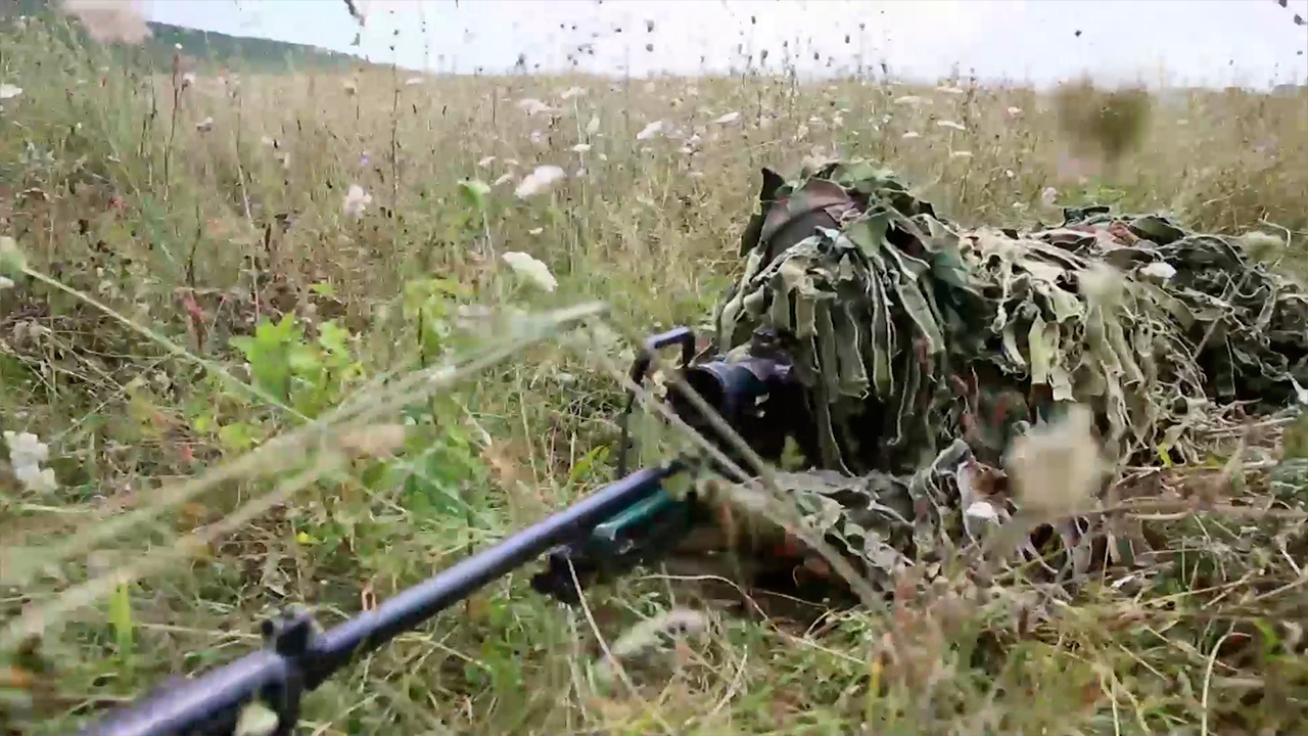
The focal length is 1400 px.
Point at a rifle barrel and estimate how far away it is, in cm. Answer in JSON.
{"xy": [368, 629], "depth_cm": 71.9}
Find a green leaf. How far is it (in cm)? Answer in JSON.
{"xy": [122, 625], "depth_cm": 82.4}
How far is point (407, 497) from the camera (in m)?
1.034
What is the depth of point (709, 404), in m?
1.067
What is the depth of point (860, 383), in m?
1.120
